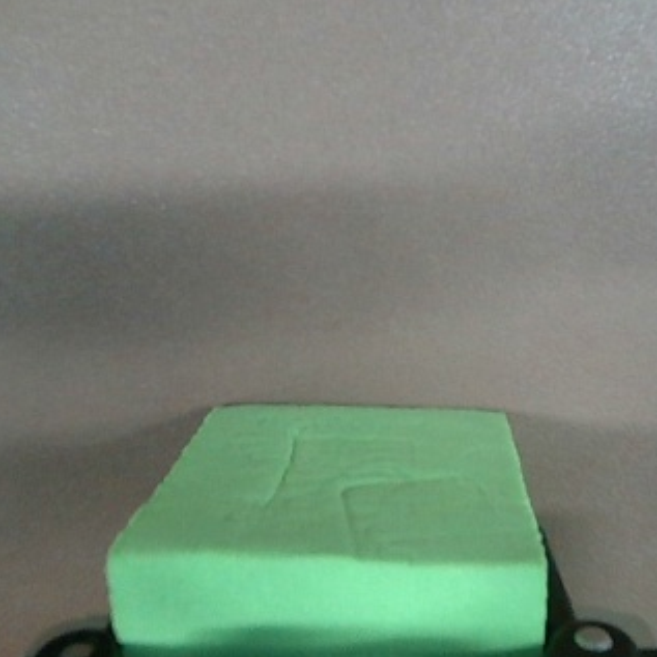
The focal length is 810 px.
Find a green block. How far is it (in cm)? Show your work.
Pixel: (326, 583)
Endpoints: (110, 583), (546, 583)
Apparent size = 546 − 110 = 436 px
Physical size ≈ 5.8 cm
Depth = focal length × physical size / apparent size = 810 × 5.8 / 436 = 10.8 cm
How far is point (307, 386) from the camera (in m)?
0.164
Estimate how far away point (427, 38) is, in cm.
15.2
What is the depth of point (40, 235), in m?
0.161
